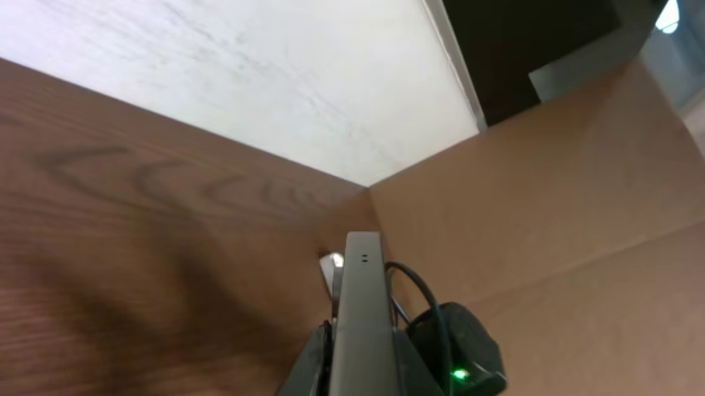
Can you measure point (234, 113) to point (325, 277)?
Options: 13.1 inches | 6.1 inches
13.1 inches
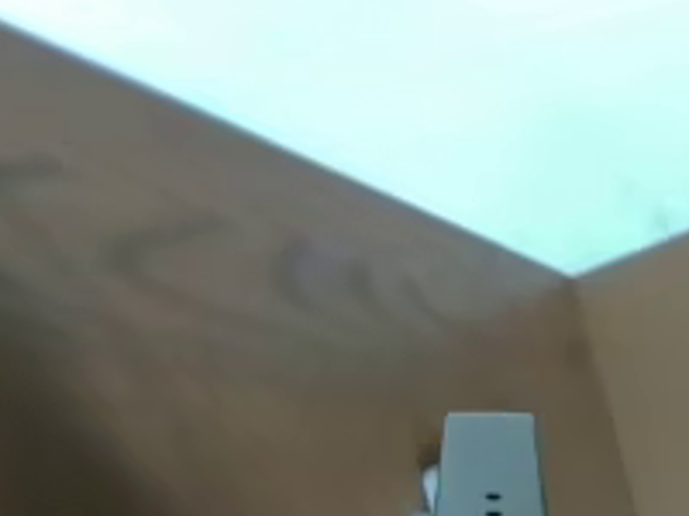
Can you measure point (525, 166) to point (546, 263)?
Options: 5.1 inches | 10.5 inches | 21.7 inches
10.5 inches
